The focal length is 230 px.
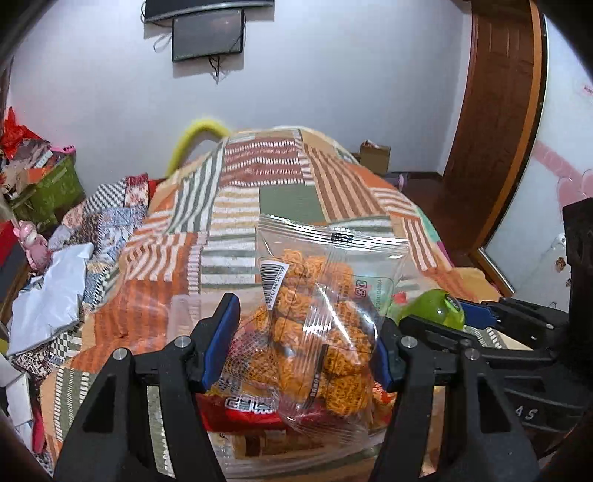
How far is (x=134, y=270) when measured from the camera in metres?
0.29

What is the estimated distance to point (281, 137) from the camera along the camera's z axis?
540mm

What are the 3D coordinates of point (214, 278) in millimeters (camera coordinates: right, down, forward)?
(-111, 52, 289)

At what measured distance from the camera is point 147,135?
3.524 ft

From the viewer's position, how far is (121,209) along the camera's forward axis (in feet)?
2.14

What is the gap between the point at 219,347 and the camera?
0.08m

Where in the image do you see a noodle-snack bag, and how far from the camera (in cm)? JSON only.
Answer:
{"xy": [319, 326], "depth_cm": 8.8}

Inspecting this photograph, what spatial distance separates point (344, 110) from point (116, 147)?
1.55m

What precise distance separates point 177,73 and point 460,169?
2317 mm

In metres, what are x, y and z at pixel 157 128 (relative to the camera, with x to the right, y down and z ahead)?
(-0.851, -0.675, 1.074)

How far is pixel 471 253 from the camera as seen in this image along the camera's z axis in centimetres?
113.3

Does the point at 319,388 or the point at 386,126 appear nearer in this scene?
the point at 319,388

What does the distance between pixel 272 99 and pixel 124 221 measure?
3.501 feet

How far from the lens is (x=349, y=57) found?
1088 millimetres

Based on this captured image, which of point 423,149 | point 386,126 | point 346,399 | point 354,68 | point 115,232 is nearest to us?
point 346,399

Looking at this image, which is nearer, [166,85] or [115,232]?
[115,232]

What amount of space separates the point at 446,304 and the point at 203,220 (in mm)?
356

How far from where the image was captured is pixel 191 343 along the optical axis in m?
0.07
